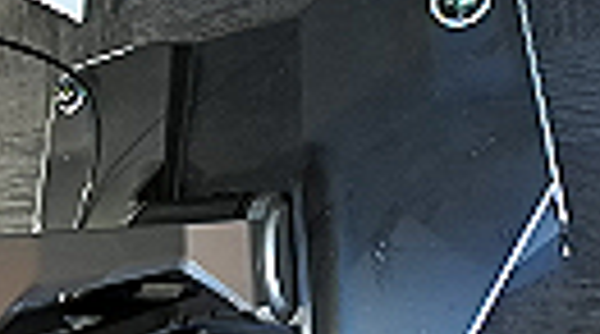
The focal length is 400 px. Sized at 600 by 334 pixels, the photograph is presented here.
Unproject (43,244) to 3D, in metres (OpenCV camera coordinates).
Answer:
(-0.118, 0.036, 0.176)

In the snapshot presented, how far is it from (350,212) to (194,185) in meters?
0.21

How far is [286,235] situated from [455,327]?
0.555ft

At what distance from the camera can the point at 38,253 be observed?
6.80 inches

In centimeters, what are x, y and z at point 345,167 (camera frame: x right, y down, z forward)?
(4.8, 0.0, 42.7)

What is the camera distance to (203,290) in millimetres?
301

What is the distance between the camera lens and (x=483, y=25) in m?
0.41

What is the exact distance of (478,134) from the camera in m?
0.39

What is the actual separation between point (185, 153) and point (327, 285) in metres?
0.26

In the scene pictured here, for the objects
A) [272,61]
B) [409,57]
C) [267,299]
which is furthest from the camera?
[272,61]

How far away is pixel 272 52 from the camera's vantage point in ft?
1.76

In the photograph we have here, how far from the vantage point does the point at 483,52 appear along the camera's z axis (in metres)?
0.41

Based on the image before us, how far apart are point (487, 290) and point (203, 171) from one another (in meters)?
0.34

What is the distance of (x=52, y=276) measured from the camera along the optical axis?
0.578 feet

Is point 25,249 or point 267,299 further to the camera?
point 267,299

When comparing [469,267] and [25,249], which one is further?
[469,267]

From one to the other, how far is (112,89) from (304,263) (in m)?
0.39

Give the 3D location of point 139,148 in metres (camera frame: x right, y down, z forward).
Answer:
(-0.216, -0.025, 0.524)

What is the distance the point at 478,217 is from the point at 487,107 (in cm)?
10.6

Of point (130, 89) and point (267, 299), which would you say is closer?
point (267, 299)

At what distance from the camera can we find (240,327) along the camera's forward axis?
0.45m

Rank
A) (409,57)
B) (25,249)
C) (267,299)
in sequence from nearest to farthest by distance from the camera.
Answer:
(25,249), (267,299), (409,57)

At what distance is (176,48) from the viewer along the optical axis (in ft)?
1.82
